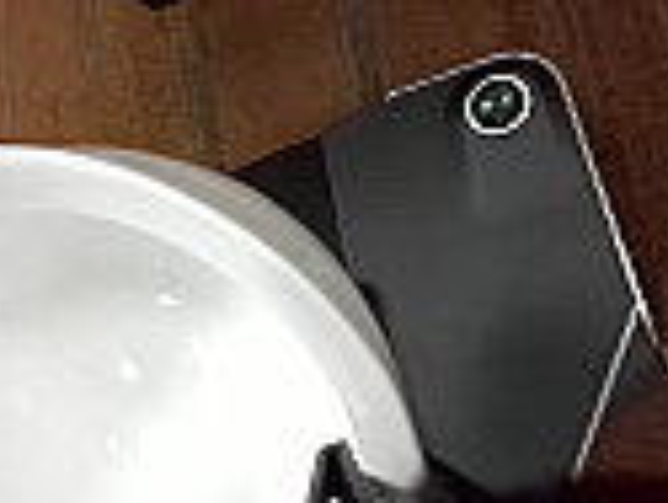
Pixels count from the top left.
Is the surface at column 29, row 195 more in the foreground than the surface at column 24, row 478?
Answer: yes
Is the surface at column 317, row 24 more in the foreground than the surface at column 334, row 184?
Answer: no
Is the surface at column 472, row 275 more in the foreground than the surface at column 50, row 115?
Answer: yes
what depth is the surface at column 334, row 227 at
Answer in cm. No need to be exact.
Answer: 50
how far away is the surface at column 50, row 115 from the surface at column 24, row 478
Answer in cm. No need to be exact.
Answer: 117
